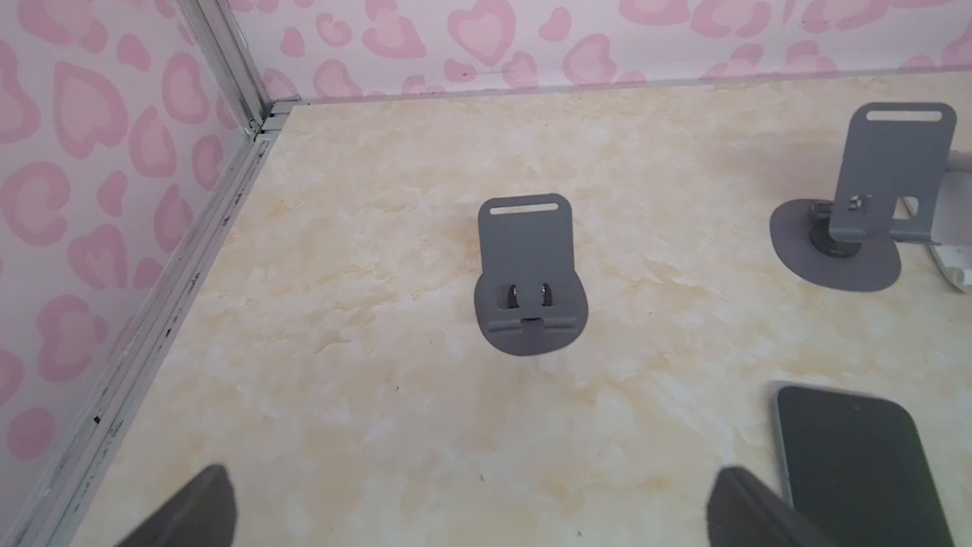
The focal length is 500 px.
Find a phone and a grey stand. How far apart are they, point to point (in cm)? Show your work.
Phone: at (859, 487), depth ≈ 26.9 cm
Grey stand: at (530, 300), depth ≈ 32.4 cm
Gap across the image ≈ 19.1 cm
Depth gap = 32.4 - 26.9 = 5.5 cm
Total distance = sqrt(gap across the image^2 + depth gap^2) = sqrt(19.1^2 + 5.5^2) = 19.9 cm
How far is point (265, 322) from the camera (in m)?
0.395
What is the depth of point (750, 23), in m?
0.513
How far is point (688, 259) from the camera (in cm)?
38.6
